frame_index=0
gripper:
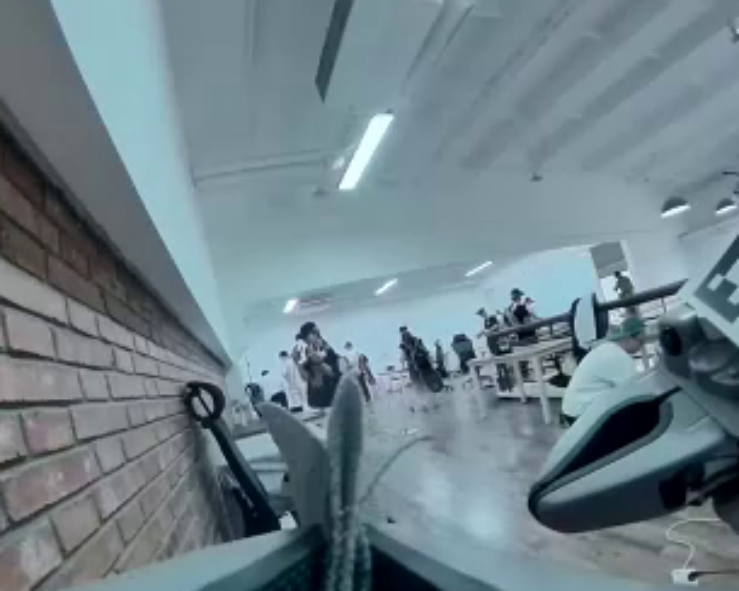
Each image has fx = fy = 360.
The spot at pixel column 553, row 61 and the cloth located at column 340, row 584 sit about 14.6 feet from each other.
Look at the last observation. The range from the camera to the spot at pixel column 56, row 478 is 1.0 feet.
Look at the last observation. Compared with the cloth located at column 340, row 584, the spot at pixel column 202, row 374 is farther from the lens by 6.1 feet.
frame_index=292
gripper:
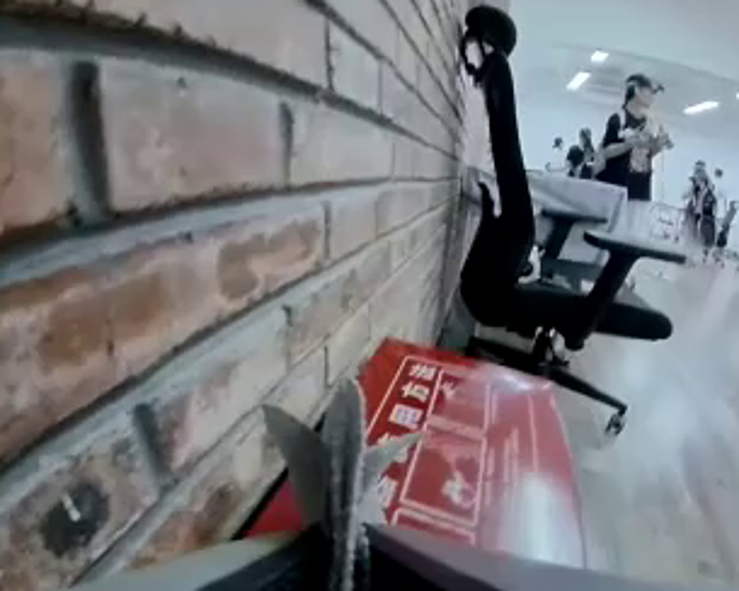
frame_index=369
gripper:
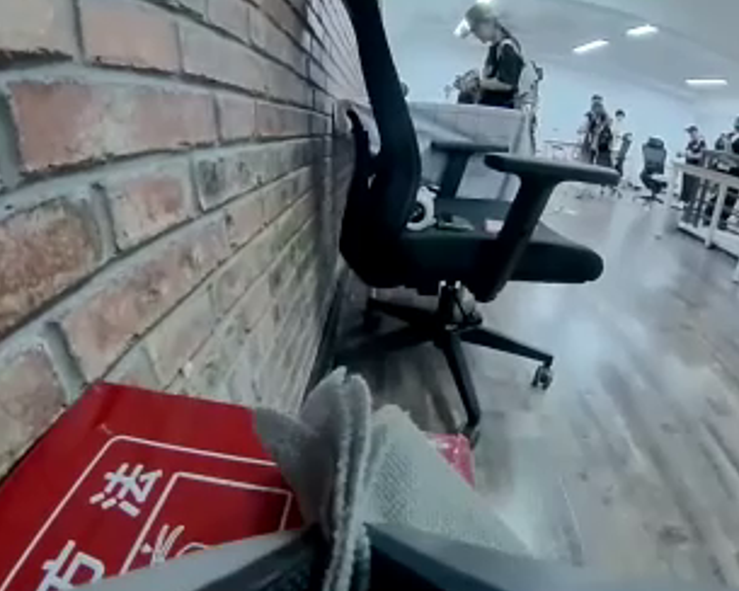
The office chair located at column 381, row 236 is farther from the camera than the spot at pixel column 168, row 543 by 2.3 feet.
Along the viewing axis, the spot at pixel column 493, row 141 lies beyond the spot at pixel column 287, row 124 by 1.8 feet.
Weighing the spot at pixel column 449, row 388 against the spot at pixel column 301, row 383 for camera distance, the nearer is the spot at pixel column 301, row 383.
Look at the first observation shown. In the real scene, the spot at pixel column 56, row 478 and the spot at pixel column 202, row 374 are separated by 5.8 feet, point to point.
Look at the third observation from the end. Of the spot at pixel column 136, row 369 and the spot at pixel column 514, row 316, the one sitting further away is the spot at pixel column 514, row 316.
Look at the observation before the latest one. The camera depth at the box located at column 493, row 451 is 0.8 feet.
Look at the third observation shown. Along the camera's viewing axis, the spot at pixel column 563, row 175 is 1.9 feet out.
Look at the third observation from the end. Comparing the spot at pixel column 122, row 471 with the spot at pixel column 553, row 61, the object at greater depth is the spot at pixel column 553, row 61.
